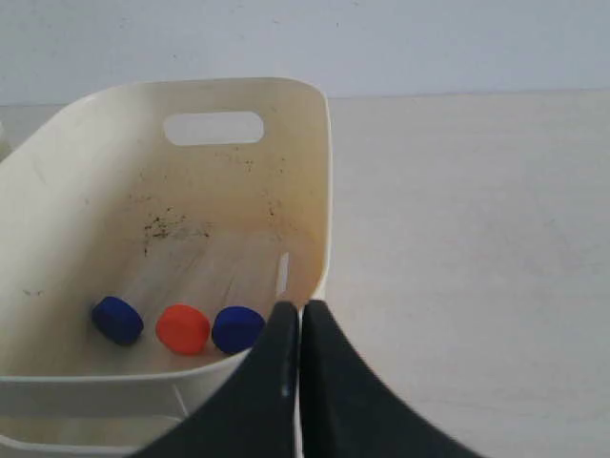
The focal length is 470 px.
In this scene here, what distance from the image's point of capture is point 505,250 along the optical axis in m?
0.389

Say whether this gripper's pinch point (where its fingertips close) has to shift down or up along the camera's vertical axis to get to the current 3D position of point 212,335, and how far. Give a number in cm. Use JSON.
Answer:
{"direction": "down", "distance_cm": 5.0}

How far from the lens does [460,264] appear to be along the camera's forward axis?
37.9cm

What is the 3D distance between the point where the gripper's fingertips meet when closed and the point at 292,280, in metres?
0.244

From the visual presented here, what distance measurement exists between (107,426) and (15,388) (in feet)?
0.397

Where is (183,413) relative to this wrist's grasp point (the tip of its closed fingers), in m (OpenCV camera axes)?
(-0.046, 0.047, 0.062)

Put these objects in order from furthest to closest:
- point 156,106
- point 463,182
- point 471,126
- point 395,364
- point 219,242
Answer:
point 471,126 > point 463,182 > point 219,242 > point 156,106 > point 395,364

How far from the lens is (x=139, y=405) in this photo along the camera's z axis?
0.590 feet

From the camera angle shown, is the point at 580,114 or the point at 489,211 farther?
the point at 580,114

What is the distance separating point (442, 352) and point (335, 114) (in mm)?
384

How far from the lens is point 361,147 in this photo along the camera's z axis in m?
0.545

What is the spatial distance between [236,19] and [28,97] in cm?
33.5

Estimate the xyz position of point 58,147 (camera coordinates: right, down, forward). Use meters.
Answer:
(-0.157, -0.040, 0.305)

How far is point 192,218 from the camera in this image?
1.349 ft

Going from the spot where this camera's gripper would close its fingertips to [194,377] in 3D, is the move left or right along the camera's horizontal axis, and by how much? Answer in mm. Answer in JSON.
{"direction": "left", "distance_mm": 38}

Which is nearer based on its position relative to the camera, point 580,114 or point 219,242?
point 219,242

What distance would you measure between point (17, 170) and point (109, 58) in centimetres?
42.5

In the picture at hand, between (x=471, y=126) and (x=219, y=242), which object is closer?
(x=219, y=242)

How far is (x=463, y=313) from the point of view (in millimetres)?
338

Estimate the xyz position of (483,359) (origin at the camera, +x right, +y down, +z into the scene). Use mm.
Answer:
(117, 97, 307)

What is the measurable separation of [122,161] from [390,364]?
0.806 ft

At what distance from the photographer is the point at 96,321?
1.052 feet

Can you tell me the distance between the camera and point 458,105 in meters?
0.619

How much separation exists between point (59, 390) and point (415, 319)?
0.234 metres

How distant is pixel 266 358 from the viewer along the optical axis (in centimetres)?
8.7

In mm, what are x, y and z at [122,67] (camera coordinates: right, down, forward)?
(-247, -194, 646)

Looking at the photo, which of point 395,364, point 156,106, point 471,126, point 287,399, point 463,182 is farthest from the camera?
point 471,126
